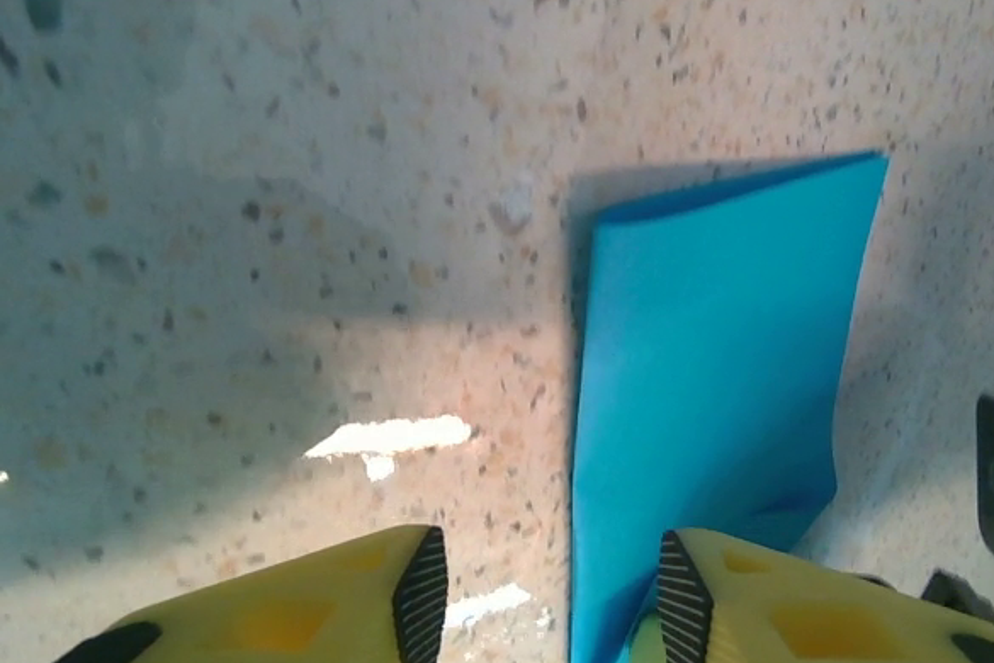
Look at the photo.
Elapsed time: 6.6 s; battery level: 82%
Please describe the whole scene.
A folded blue sheet-like item lies on a pale, speckled surface with bright reflections and soft shadows. Two yellow gripper fingers with dark ribbed tips reach in from the bottom edge. Parts of some dark objects show at the right side.

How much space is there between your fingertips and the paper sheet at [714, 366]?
Looks like 7.2 centimetres.

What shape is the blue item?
It is roughly a tall, slanted rectangle with a fold and an uneven lower right side.

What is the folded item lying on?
A speckled, stone-like surface

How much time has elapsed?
6.6 s

